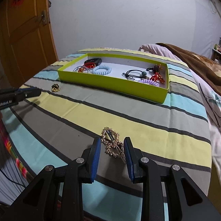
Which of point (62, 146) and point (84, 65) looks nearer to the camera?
point (62, 146)

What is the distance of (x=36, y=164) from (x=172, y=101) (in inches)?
10.54

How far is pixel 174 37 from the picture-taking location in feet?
3.434

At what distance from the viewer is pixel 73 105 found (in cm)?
19.6

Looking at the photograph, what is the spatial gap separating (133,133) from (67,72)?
0.700 ft

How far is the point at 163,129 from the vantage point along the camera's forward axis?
147 millimetres

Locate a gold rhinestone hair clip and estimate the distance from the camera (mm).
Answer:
(113, 142), 137 mm

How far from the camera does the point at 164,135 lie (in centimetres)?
14.0

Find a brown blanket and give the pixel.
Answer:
(214, 73)

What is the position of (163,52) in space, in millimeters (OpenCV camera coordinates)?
(330, -366, 517)

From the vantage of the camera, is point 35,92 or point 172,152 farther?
point 35,92

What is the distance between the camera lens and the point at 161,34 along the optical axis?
3.441ft

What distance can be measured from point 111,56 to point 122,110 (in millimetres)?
228

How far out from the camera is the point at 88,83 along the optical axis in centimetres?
23.4

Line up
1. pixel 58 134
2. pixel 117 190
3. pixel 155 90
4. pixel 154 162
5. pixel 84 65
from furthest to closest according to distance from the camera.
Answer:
pixel 84 65 → pixel 155 90 → pixel 58 134 → pixel 117 190 → pixel 154 162

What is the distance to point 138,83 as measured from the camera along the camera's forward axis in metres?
0.181

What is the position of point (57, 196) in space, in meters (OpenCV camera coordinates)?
(-0.040, 0.063, 0.050)

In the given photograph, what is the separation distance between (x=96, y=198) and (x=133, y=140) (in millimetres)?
92

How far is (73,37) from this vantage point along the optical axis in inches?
41.41
